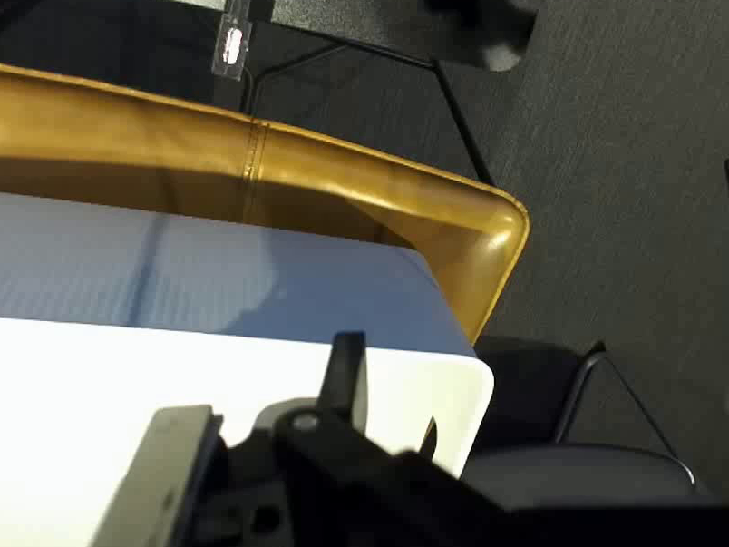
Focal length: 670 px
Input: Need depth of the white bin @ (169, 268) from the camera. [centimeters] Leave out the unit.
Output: 41.9
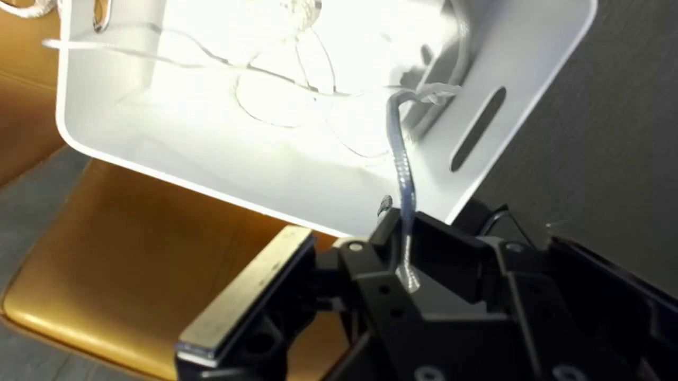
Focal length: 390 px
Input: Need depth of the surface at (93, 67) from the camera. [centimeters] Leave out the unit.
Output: 36.4
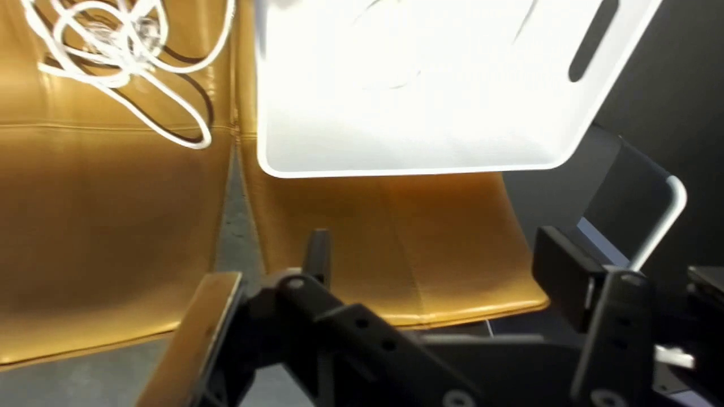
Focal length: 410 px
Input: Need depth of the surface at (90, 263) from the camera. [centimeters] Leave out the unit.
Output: 39.6
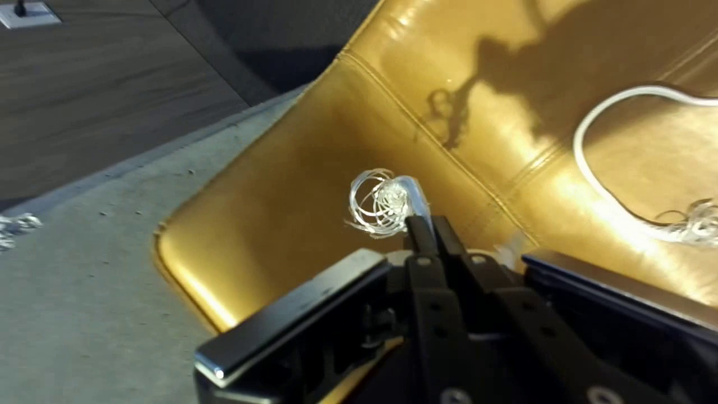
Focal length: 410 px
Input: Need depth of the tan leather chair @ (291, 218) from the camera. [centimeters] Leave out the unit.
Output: 30.9
